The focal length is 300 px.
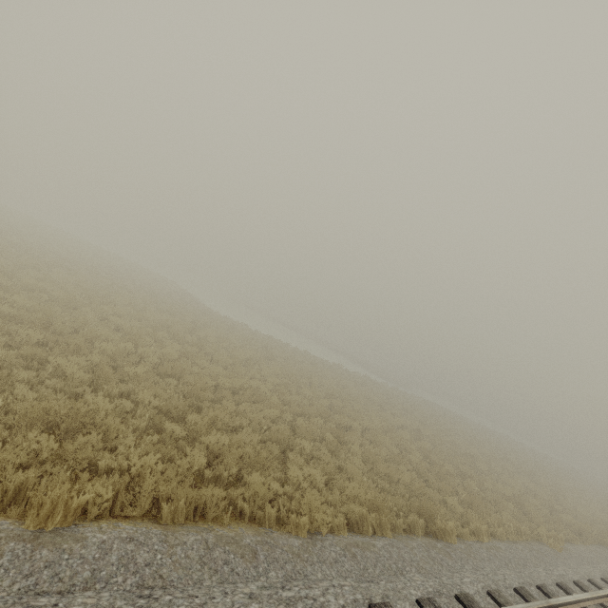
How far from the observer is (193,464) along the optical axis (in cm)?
609

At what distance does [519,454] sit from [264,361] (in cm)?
2778

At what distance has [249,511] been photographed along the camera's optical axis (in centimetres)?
584

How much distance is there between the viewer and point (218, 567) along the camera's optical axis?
3.99 m

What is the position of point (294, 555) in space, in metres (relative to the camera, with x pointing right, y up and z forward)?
(-0.14, -3.95, 4.78)

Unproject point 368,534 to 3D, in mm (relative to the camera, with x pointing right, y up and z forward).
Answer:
(1369, -4920, 6492)

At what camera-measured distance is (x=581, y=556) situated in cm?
1040

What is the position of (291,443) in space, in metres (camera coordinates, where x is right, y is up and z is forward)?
(-0.39, -4.23, 9.24)

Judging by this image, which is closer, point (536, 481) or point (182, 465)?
point (182, 465)

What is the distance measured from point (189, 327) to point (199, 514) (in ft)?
47.8

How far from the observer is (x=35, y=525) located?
351 cm

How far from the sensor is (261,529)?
533 centimetres

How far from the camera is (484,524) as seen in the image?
30.4ft

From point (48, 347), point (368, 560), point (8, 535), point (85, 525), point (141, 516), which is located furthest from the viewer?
point (48, 347)

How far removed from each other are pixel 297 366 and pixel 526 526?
1498cm

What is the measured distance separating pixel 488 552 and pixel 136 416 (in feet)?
30.7

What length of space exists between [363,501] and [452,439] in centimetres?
1660

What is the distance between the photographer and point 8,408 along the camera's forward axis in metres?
5.49

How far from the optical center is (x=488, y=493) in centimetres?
1333

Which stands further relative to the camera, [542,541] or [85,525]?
[542,541]

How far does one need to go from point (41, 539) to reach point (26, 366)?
5.48 meters

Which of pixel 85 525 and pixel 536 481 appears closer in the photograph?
pixel 85 525

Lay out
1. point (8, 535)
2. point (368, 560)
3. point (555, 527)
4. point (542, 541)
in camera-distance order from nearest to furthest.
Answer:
point (8, 535) → point (368, 560) → point (542, 541) → point (555, 527)
